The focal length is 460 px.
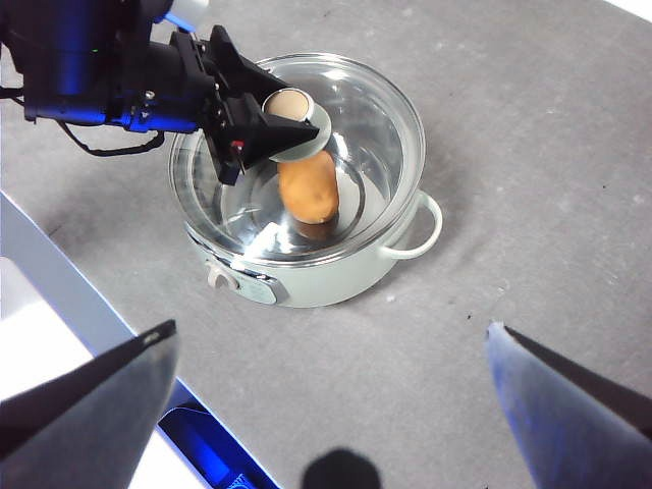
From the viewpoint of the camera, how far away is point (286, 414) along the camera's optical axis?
470 mm

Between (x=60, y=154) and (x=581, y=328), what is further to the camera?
(x=60, y=154)

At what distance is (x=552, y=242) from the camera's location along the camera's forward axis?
1.745 feet

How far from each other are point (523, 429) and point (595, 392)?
0.089ft

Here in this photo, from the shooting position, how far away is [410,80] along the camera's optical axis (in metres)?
0.641

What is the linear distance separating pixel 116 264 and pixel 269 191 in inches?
7.91

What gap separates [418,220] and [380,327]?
0.140 metres

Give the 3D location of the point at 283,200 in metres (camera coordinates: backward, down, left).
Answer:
(-0.479, -0.045, 0.053)

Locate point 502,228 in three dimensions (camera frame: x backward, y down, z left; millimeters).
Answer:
(-543, -17, -199)

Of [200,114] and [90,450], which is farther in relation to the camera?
[200,114]

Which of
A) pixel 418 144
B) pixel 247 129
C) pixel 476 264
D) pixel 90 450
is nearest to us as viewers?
pixel 90 450

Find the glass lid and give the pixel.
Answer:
(377, 133)

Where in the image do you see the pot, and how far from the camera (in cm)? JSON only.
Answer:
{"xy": [317, 280], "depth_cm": 42.1}

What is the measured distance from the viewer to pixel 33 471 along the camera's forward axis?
0.244 ft

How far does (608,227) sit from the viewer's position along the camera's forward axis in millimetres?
535

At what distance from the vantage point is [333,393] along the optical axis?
0.476m

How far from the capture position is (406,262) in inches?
20.94

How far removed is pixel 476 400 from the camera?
1.531 feet

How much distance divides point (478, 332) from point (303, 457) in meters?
0.222

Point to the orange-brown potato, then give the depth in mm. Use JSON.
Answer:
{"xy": [308, 187], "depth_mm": 459}
